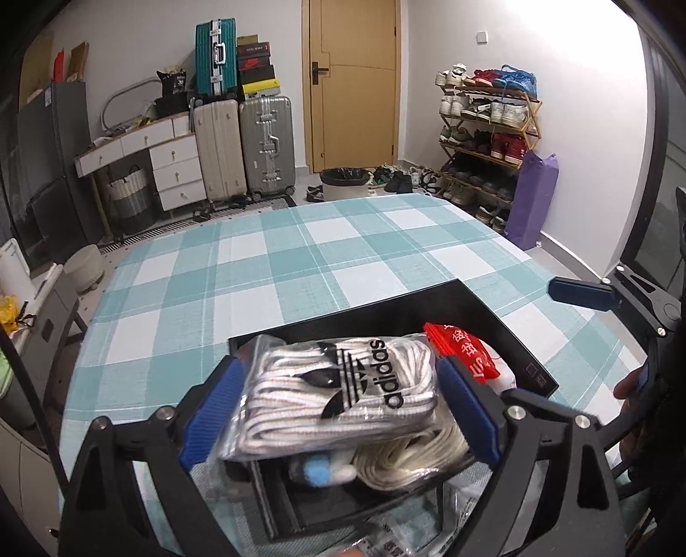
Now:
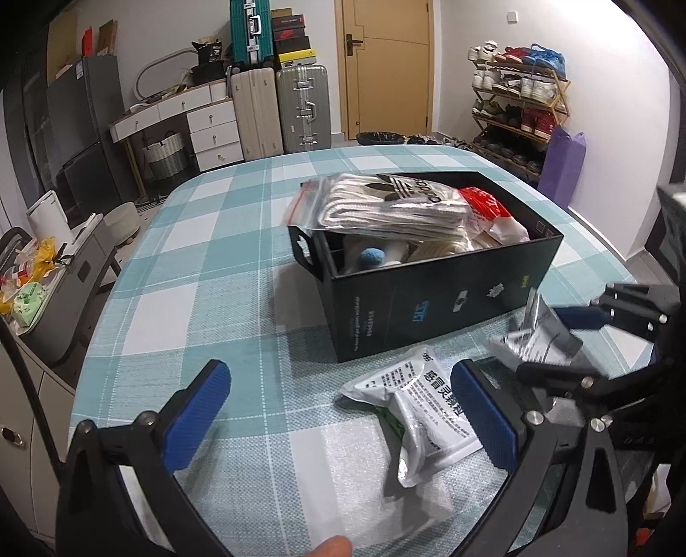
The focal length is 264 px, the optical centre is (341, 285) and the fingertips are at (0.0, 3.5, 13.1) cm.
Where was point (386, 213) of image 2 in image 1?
[327, 427]
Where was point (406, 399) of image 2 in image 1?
out of view
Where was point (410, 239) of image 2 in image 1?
[363, 443]
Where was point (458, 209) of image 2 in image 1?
[426, 407]
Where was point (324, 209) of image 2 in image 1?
[244, 428]
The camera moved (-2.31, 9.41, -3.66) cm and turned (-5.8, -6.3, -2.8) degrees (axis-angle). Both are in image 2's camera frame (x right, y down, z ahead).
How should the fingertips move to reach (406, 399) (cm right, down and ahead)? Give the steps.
Same point in image 1: out of view, so can't triangulate
Depth: about 13.1 cm
Right of the camera: about 3.5 cm
Down from the camera: about 6.2 cm
Offset = (right, down, depth) - fingertips = (3.5, 6.2, 13.1) - (0.0, 3.5, 13.1) = (3.5, 2.7, 0.0) cm
Would the fingertips close on that exact spot? no
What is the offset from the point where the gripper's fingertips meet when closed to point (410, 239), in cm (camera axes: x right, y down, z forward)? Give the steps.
Same point in image 1: (363, 443)
Lens distortion: too large to triangulate
Depth: about 15.5 cm
Right of the camera: about 4.2 cm
Down from the camera: about -2.8 cm
Offset = (right, down, depth) - fingertips = (4.2, -2.8, 15.5) - (0.0, 3.5, 13.1) = (4.2, -6.3, 2.4) cm
Would the fingertips close on that exact spot? no
